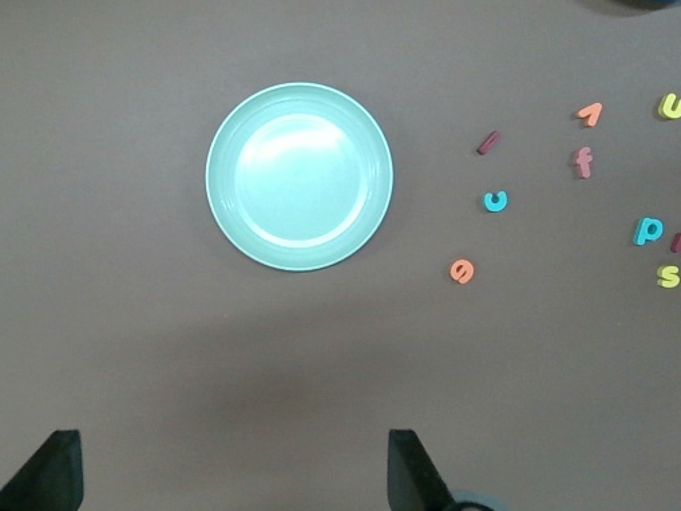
Prompt: The green plate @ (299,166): nearer than 20 centimeters to the end effector's fingertips?
Response: no

